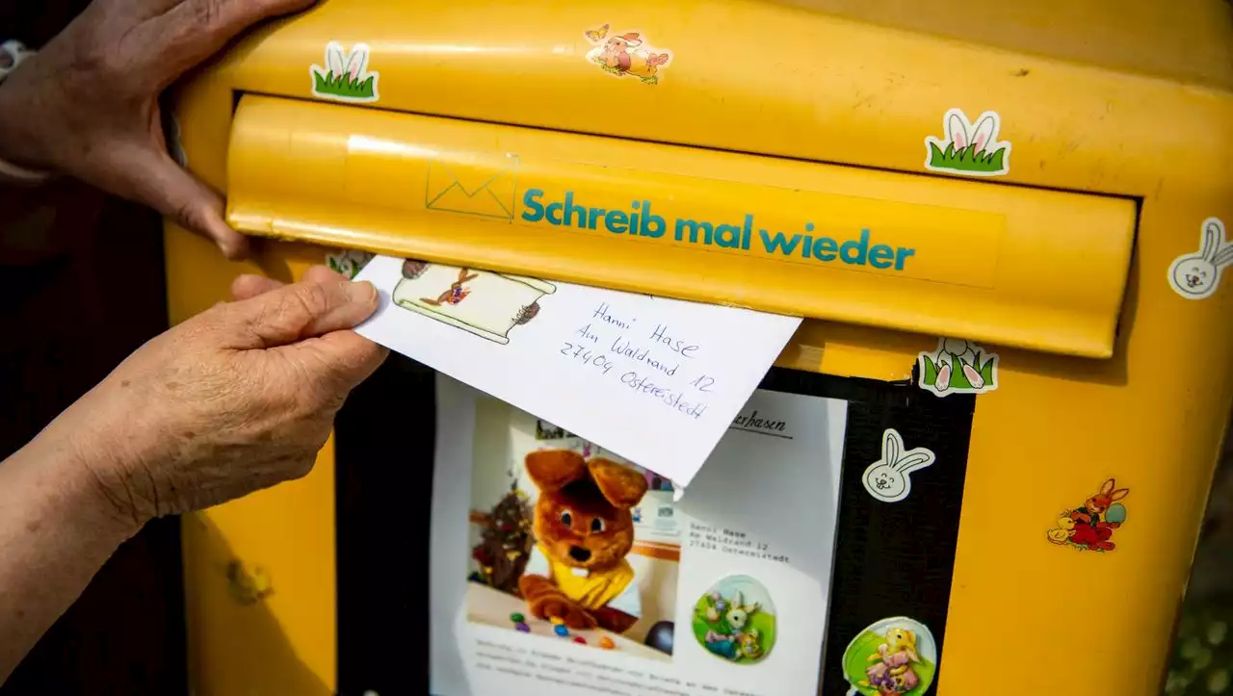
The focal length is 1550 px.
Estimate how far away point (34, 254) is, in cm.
79.8
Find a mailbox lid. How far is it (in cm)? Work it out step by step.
Position in the image: (690, 224)
Opposite edges: (233, 163), (1121, 280)
Size in pixels = √((1121 − 233)² + (280 − 163)²) = 896 px
True size ≈ 38.0 cm
Depth = focal length × true size ÷ size in pixels = 1550 × 38.0 ÷ 896 = 65.7 cm
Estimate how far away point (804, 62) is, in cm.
64.5
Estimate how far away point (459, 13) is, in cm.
67.7
